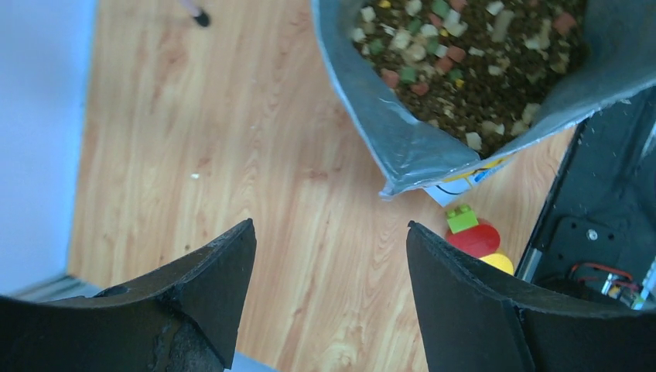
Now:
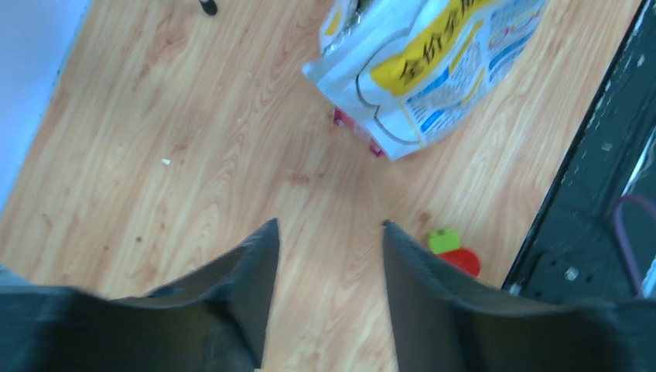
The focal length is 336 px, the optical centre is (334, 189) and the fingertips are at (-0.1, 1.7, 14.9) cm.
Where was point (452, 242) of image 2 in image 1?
[471, 220]
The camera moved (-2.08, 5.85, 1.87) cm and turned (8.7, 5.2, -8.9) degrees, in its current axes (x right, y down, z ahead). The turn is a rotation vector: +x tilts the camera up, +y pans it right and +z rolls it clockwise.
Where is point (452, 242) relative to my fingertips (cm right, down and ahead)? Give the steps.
In image 1: (471, 220)
Lens distortion: small
Corrected for the turn = (471, 220) rotated by (-8.7, -5.2, 8.9) degrees = (430, 289)
Parallax in y = 289 − 242 = 47 px
Pixels from centre = 289 − 189 = 100 px
Depth = (focal length × move down − pixels from centre × move ahead) ÷ parallax = (336 × 5.85 − 100 × 1.87) ÷ 47 = (1965.6 − 187) ÷ 47 = 1778.6 ÷ 47 = 37.8 cm
Right of the camera ≈ 13.5 cm
Down from the camera ≈ 6.1 cm
Offset = (right, down, depth) − fingertips = (13.5, 6.1, 37.8) − (-0.1, 1.7, 14.9) = (13.6, 4.4, 22.9) cm
Is that point where the fingertips would close? no
